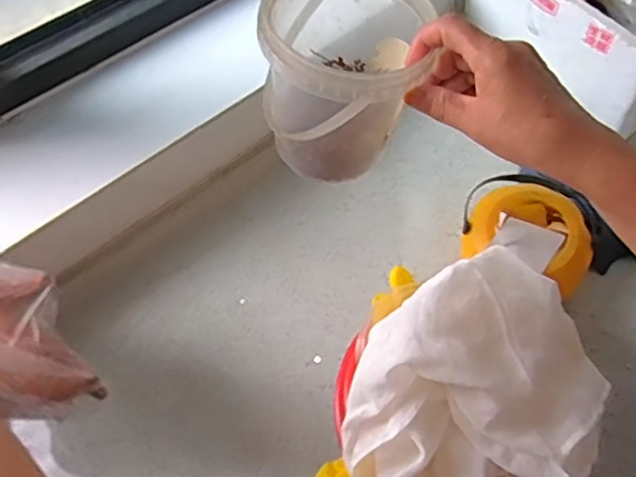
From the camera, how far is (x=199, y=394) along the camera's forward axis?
25.82 inches

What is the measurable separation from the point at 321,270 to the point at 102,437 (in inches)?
9.60

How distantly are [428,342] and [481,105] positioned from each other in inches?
6.70

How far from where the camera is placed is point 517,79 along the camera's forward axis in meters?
0.36

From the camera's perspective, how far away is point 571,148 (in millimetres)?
348

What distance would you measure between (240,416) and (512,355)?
28.5 centimetres

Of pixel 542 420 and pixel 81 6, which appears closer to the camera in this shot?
pixel 542 420

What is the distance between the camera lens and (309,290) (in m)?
0.68

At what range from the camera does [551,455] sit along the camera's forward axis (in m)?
0.46

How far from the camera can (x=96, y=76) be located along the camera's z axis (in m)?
0.70

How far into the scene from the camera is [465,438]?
1.499 ft

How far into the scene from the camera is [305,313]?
66.6 cm

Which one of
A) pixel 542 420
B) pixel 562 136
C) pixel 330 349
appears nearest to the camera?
pixel 562 136

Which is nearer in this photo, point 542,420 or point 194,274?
point 542,420

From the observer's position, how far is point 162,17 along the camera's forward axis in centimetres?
70.3

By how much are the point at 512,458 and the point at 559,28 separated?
1.457ft

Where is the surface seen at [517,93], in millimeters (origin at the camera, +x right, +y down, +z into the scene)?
(119, -86, 355)

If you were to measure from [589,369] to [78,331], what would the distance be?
0.49 metres

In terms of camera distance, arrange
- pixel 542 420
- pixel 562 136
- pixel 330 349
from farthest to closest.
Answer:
pixel 330 349 → pixel 542 420 → pixel 562 136

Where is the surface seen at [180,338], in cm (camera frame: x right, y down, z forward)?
(-12.9, 9.5, 67.9)

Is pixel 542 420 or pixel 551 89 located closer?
pixel 551 89

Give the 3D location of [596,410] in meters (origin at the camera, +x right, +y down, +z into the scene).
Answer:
(0.222, 0.137, 0.489)

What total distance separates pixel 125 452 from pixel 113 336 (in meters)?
0.11
